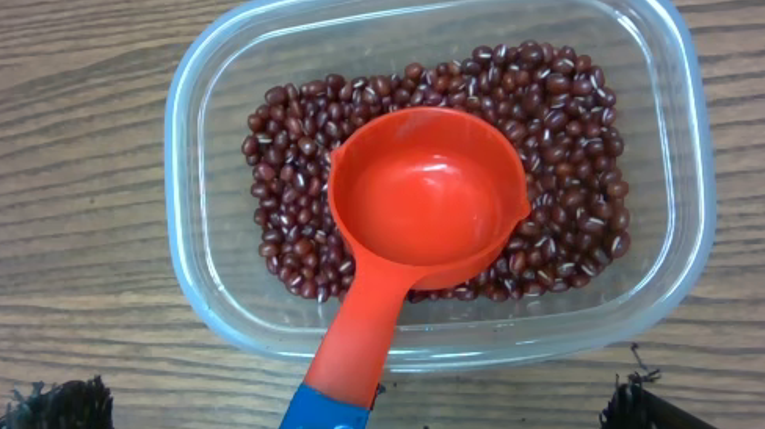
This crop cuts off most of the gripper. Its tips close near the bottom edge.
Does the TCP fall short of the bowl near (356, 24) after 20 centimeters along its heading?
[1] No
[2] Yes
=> 1
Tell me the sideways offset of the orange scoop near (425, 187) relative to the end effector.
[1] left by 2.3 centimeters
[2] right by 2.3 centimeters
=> 2
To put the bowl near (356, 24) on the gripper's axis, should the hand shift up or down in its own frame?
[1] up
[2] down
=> 1
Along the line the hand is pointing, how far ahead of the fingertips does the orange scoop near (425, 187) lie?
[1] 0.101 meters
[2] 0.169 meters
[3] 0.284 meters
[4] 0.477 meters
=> 1
